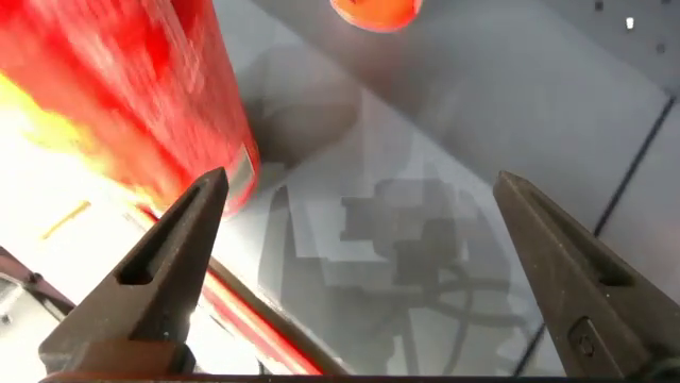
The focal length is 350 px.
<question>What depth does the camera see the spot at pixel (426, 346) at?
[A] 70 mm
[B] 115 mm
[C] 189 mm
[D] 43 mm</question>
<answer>C</answer>
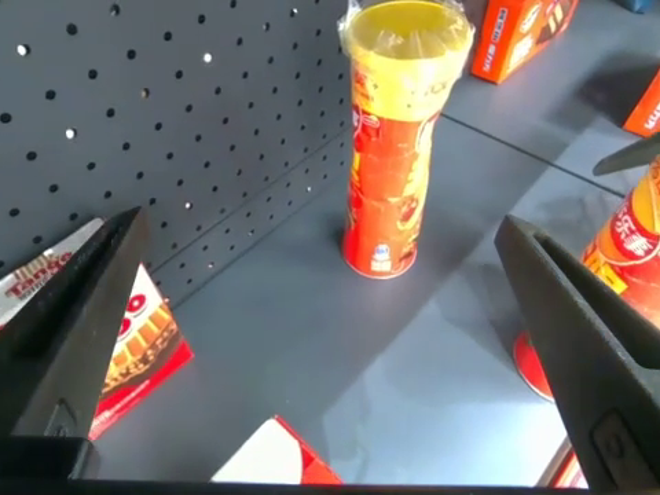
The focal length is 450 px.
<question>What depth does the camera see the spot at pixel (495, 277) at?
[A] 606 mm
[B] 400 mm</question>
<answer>B</answer>
